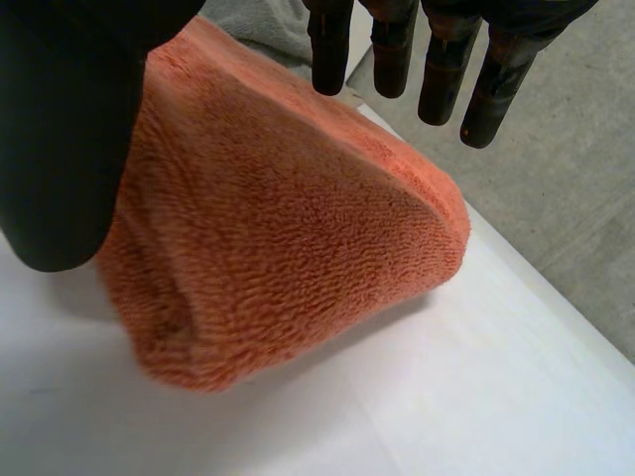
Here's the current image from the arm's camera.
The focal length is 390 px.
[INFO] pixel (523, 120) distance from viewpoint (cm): 63.0
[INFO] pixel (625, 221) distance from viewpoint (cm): 52.7
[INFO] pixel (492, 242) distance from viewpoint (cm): 52.8
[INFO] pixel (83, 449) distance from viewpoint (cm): 8.6
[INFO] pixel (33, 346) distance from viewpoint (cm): 9.5
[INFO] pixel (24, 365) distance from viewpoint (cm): 9.1
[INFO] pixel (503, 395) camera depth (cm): 21.3
